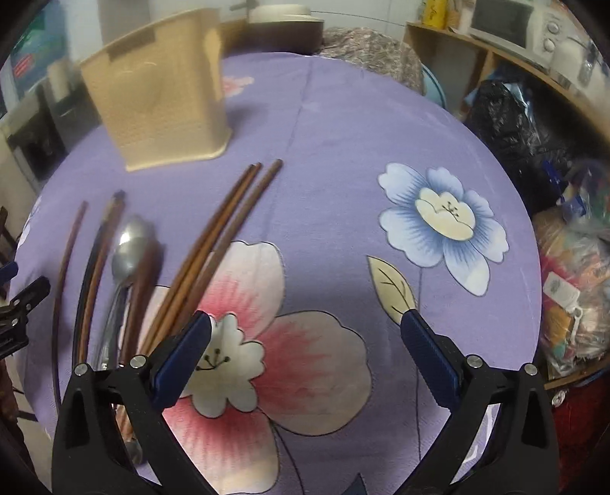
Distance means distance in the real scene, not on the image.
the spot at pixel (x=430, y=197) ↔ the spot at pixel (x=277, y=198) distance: 14 cm
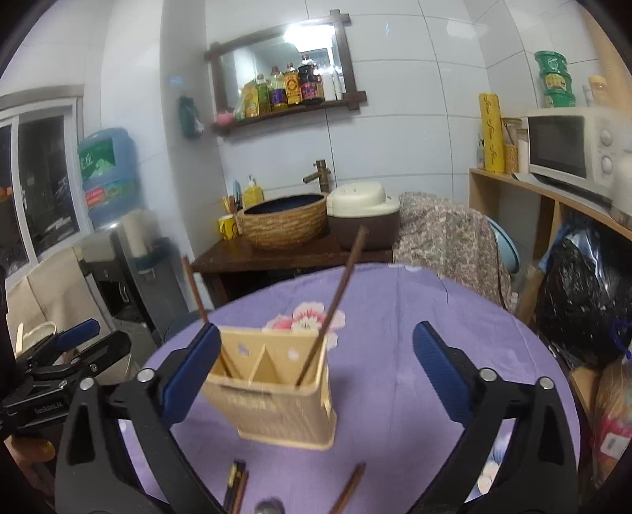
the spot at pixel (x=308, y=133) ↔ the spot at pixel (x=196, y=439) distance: 118 cm
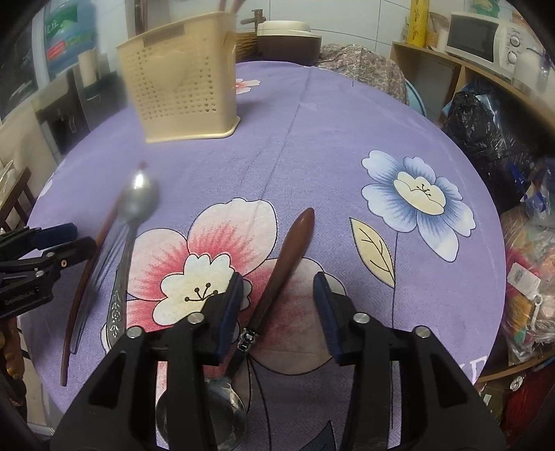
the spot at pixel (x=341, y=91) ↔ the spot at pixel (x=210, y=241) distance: 41 cm
